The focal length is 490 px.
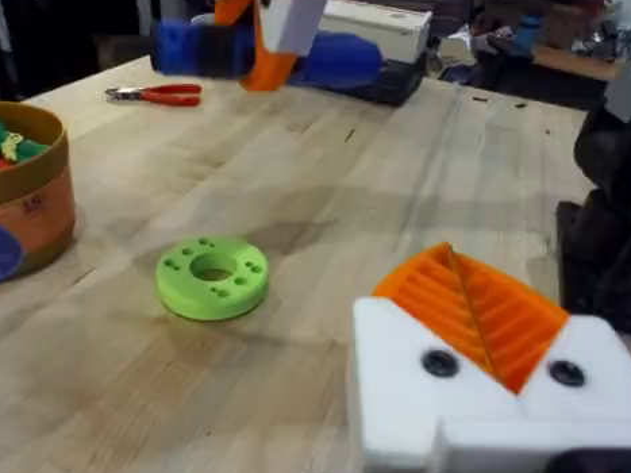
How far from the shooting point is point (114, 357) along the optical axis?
0.343m

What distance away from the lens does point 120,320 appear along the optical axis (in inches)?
14.62

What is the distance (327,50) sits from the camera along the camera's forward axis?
1.214 feet

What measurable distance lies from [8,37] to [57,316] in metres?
2.683

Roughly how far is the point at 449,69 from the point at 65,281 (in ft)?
4.657

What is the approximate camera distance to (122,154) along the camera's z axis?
0.580m

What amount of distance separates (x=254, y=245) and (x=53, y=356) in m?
0.187

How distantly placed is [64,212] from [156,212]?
0.094 meters

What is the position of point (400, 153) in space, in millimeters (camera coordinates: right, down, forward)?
(114, -111, 654)

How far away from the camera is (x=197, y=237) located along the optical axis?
1.520ft

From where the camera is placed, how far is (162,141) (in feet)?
2.032

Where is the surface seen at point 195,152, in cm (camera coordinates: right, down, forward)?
(-14.6, -10.2, 60.3)

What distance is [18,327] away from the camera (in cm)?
35.7

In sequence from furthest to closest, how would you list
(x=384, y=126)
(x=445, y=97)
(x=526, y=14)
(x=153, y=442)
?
(x=526, y=14), (x=445, y=97), (x=384, y=126), (x=153, y=442)

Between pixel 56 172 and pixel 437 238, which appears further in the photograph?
pixel 437 238

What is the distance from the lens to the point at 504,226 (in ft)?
1.734

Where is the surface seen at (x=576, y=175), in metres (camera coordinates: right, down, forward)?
(0.350, -0.082, 0.651)

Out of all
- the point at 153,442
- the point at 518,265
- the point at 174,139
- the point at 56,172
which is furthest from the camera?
the point at 174,139

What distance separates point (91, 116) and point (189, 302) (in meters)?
0.412

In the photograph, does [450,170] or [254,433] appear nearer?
[254,433]

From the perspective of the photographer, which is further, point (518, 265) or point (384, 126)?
point (384, 126)

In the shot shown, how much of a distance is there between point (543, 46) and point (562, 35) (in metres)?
0.129

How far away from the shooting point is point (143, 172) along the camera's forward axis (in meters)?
0.553
